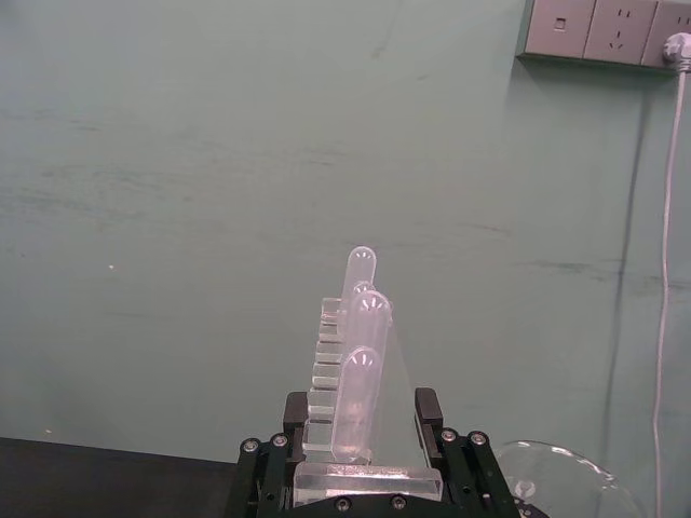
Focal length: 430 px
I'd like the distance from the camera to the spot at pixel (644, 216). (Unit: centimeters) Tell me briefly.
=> Close to 68.9 cm.
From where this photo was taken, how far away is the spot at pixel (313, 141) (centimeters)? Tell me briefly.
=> Maybe 67.1 cm.
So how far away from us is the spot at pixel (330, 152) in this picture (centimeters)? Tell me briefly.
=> 67.5 cm, roughly.
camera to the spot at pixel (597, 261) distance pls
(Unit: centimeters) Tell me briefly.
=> Depth: 70.6 cm.
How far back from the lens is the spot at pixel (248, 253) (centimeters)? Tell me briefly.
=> 72.7 cm from the camera.
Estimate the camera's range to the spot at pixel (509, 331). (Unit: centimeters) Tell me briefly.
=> Approximately 74.9 cm.
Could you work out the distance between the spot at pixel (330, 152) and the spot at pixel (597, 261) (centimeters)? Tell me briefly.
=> ~47.8 cm
